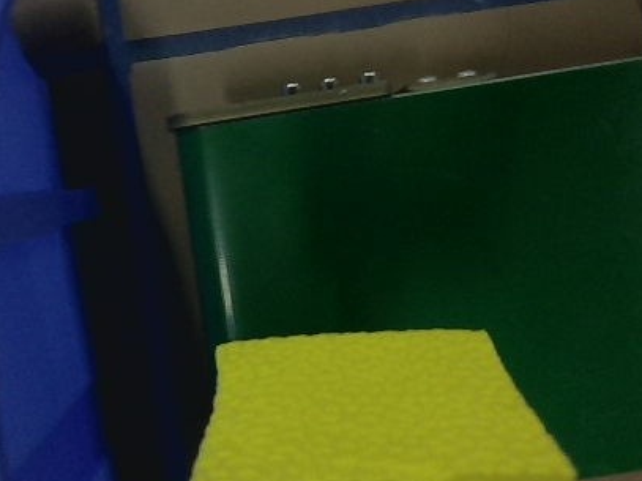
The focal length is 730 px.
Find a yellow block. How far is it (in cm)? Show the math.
Location: (380, 454)
Opposite edges: (199, 454), (563, 454)
Size in the image = 563 − 199 = 364 px
True size ≈ 5.9 cm
Distance = focal length × true size / size in the image = 730 × 5.9 / 364 = 11.8 cm
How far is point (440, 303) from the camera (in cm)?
26.2
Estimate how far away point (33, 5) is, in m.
0.327
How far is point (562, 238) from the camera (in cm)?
26.2
